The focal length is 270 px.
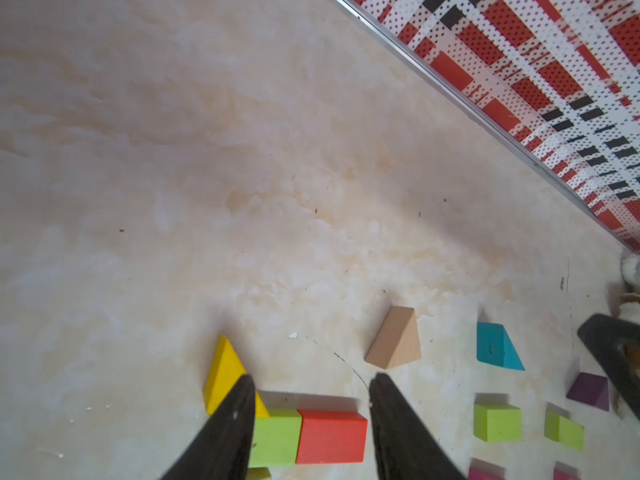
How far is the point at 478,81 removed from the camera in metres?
0.402

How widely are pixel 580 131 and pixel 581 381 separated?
13.82 inches

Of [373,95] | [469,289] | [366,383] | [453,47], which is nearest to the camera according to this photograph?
[366,383]

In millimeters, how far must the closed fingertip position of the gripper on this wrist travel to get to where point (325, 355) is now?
141

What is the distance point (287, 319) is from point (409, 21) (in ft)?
1.237

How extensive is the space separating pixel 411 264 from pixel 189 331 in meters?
0.216

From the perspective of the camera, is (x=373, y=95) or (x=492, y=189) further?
(x=492, y=189)

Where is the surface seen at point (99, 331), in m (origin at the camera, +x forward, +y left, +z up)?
(0.163, 0.137, -0.053)

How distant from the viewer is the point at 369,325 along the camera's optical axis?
25.4 centimetres

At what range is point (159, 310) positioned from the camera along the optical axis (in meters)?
0.180

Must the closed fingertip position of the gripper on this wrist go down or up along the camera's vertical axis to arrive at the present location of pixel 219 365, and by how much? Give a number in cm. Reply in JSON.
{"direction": "down", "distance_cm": 2.3}

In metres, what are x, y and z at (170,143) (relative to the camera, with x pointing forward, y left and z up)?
(0.196, 0.111, 0.067)

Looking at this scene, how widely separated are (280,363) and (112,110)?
21.0cm

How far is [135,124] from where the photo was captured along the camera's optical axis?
0.615 ft

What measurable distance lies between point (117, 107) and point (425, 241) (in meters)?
0.297

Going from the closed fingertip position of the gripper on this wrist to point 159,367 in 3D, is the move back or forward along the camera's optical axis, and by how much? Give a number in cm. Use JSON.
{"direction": "forward", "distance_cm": 8.0}

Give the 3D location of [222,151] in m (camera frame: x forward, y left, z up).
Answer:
(0.214, 0.078, 0.067)

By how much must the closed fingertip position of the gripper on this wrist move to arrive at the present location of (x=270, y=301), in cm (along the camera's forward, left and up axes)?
(11.9, 3.7, 0.3)

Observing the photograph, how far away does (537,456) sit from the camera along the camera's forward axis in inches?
13.33

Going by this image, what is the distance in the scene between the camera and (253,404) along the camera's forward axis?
0.090 metres

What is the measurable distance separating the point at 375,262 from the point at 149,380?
0.201 meters

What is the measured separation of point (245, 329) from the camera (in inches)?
8.00

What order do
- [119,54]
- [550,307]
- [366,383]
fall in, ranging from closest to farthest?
1. [119,54]
2. [366,383]
3. [550,307]

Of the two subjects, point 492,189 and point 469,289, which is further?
point 492,189

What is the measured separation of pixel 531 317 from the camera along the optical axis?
373 millimetres

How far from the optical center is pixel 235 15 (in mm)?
235
